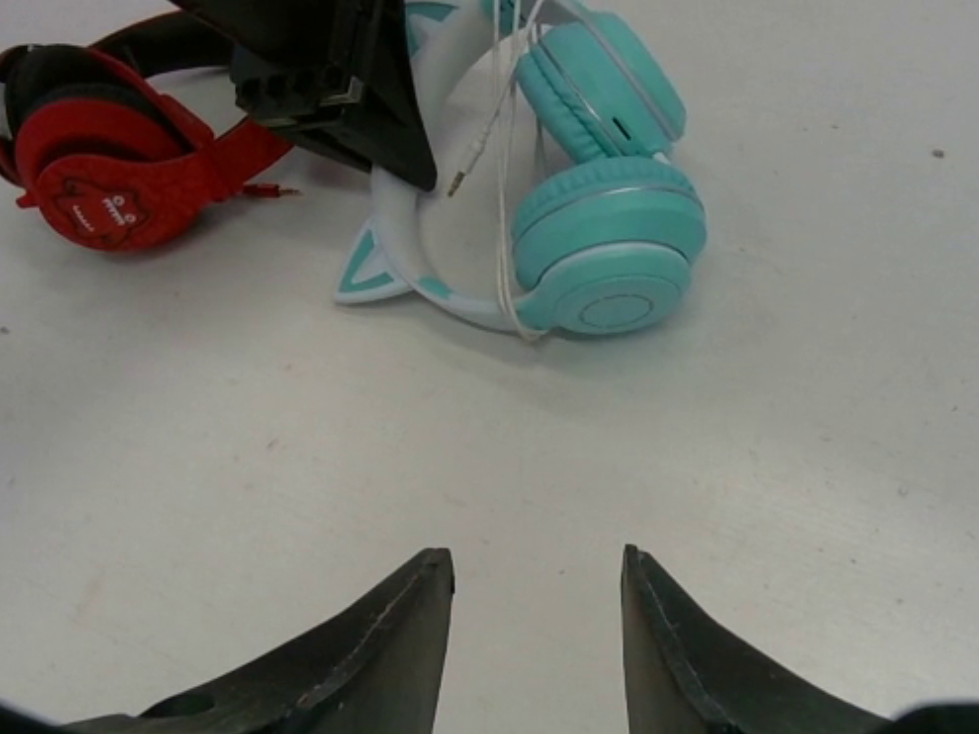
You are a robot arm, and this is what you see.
Compared with the fingertips, the headphones at [596, 256] sits off to the side by 1.8 cm to the right.
Projected onto the approach axis, the distance from the fingertips to the headphones at [596, 256] comes to 19.7 cm.
